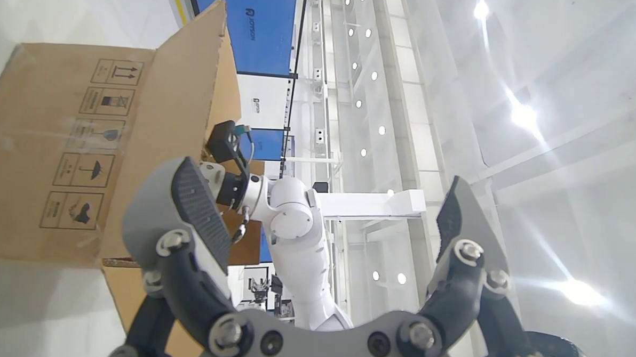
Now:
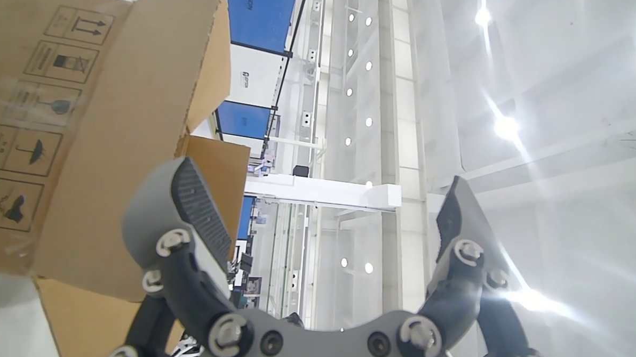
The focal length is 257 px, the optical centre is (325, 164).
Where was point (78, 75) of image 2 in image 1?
[121, 110]
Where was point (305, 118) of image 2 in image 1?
[318, 134]
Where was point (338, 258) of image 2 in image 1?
[368, 271]
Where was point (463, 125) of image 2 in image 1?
[478, 120]
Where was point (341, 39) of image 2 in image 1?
[344, 54]
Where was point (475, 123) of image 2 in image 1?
[490, 116]
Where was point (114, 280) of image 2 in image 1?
hidden
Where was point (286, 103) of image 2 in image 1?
[298, 123]
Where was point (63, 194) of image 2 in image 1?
[119, 199]
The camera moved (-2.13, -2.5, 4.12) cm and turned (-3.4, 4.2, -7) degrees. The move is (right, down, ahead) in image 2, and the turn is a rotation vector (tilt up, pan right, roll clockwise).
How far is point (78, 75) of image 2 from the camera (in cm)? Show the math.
In image 1: (121, 110)
Lens distortion: too large to triangulate
Estimated depth ~ 18.7 cm
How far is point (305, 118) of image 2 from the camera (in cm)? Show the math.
In image 1: (318, 134)
Lens distortion: small
Corrected for the turn = (318, 134) rotated by (3.4, -4.2, 7) degrees = (304, 116)
Shift in y = 116 - 118 = -2 px, too small to triangulate
Estimated depth ~ 719.7 cm
